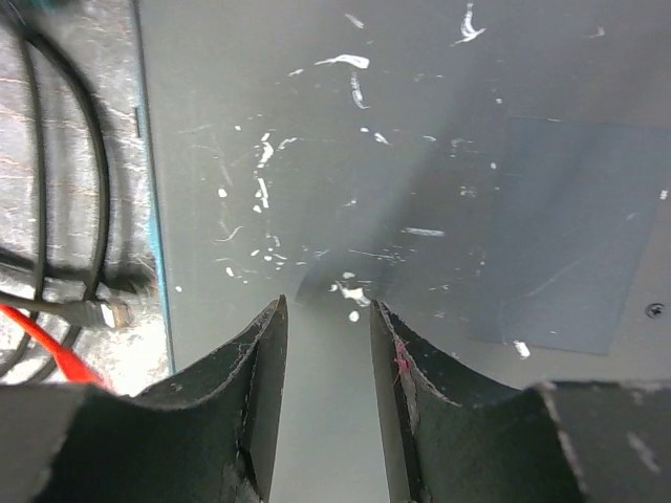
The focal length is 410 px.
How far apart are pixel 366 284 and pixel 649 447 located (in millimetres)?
131

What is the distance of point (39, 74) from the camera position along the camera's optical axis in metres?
0.19

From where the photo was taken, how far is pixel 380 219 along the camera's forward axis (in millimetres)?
151

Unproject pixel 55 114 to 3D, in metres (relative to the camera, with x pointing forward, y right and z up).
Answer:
(0.200, -0.138, 0.068)

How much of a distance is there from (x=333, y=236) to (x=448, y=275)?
0.05 m

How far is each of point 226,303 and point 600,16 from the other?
0.536ft

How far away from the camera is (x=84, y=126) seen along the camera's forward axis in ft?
0.66

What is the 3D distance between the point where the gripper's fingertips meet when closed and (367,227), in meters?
0.03

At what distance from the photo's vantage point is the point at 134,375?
0.25m

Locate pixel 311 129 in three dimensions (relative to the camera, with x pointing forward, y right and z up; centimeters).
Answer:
(14.3, -0.8, 4.3)

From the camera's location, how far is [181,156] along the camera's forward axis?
154mm

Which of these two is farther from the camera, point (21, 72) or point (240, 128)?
point (21, 72)

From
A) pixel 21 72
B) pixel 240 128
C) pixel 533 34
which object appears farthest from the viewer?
pixel 21 72

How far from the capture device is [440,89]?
13.4cm

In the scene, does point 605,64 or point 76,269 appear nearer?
point 605,64

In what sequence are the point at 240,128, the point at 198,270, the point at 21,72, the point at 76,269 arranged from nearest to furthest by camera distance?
the point at 240,128 → the point at 198,270 → the point at 21,72 → the point at 76,269

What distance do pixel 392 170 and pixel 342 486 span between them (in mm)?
155

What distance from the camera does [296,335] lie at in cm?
17.4

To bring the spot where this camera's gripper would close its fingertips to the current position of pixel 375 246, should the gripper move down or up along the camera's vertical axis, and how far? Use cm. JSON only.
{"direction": "up", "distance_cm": 2.3}

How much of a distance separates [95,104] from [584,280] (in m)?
0.23

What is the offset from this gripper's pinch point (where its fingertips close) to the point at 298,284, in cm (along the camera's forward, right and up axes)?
(1.6, -1.2, 0.8)

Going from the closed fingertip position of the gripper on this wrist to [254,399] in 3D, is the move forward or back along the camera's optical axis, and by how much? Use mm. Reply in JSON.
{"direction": "back", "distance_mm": 65}

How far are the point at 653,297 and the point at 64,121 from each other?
0.879ft

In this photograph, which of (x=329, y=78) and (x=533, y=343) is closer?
(x=329, y=78)

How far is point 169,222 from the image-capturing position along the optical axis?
0.16 meters

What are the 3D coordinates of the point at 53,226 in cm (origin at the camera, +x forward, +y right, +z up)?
(22.1, -15.2, 1.4)

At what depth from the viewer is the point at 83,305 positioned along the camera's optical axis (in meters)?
0.23
